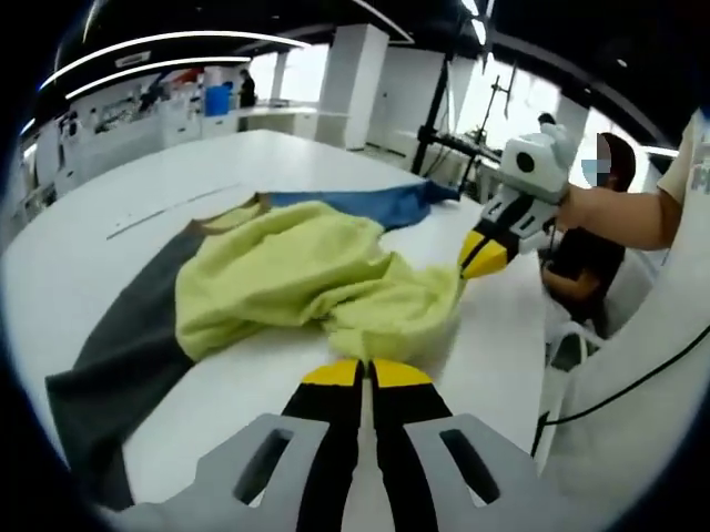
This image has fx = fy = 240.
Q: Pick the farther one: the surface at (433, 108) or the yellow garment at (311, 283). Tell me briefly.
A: The surface at (433, 108) is deeper.
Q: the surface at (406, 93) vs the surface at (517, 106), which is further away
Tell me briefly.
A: The surface at (406, 93) is further.
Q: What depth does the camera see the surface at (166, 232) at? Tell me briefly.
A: It's roughly 24.9 centimetres from the lens.
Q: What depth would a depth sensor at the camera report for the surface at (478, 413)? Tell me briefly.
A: It's about 15.2 centimetres away.
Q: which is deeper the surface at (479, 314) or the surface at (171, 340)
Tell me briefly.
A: I'd go with the surface at (479, 314).
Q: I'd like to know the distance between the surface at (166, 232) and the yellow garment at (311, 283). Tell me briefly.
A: Roughly 25.9 centimetres.
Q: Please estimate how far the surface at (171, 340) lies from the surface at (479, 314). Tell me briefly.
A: ~31.5 centimetres
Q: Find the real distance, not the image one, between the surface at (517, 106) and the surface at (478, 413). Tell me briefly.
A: About 474.7 centimetres, straight-line.
